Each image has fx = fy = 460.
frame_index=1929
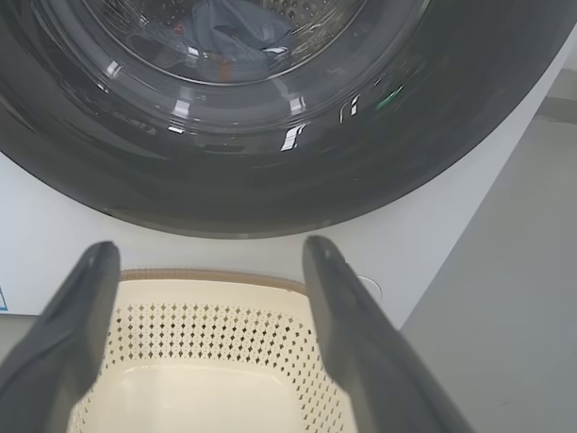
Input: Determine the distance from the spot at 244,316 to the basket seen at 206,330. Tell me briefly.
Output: Roughly 0.049 m in a straight line.
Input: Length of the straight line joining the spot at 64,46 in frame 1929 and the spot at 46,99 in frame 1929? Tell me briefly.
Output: ~0.046 m
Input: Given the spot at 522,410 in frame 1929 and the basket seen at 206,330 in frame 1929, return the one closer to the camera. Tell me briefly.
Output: It looks like the basket seen at 206,330 in frame 1929 is nearer.
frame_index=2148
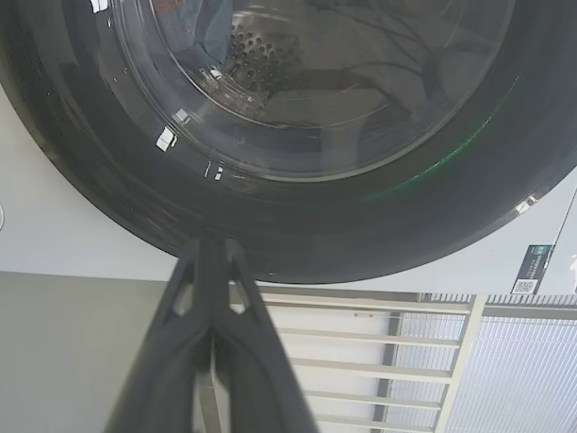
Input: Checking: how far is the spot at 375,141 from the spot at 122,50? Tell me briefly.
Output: That's roughly 0.229 m.
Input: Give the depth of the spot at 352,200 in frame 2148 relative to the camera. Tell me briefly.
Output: It's 0.400 m away.
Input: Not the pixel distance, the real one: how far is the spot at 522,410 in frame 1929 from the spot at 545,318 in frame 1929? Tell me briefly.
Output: Best guess: 0.186 m.
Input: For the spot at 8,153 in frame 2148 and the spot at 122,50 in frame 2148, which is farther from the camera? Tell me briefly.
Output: The spot at 8,153 in frame 2148, by depth.
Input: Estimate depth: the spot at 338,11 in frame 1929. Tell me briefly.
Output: Roughly 0.388 m from the viewpoint.
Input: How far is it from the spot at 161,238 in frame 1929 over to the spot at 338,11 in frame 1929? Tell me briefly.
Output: roughly 0.277 m
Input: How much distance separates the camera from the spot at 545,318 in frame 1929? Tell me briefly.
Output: Depth: 0.754 m.
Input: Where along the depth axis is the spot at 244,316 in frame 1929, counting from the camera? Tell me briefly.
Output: Its depth is about 0.532 m.
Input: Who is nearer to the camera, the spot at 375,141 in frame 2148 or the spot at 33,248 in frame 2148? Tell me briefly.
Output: The spot at 375,141 in frame 2148 is closest.
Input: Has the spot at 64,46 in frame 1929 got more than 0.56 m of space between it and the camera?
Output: no
